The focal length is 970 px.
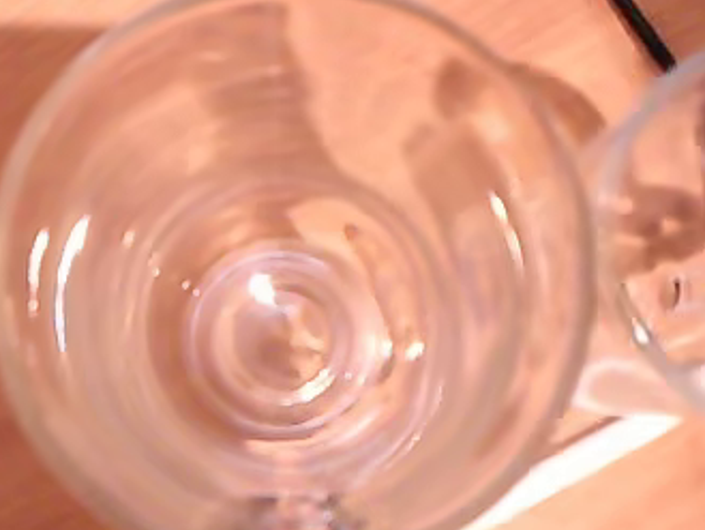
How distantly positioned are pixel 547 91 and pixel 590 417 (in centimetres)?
8.9

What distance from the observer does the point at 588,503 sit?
0.851 feet

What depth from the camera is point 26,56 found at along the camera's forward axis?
0.795ft

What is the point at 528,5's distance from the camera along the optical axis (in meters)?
0.277

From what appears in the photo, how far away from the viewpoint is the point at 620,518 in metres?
0.261

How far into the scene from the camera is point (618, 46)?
11.07 inches

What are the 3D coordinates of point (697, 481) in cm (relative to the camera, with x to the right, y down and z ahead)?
(9.3, 5.9, 26.8)

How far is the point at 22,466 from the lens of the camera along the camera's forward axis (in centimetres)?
22.7

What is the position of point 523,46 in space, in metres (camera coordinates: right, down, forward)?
(0.046, -0.059, 0.275)

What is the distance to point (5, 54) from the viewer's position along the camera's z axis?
9.49 inches

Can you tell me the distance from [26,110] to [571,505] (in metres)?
0.173

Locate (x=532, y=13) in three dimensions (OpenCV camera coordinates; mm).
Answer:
(49, -68, 277)

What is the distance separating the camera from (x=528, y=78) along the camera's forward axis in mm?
274

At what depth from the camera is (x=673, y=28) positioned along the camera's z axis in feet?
0.936
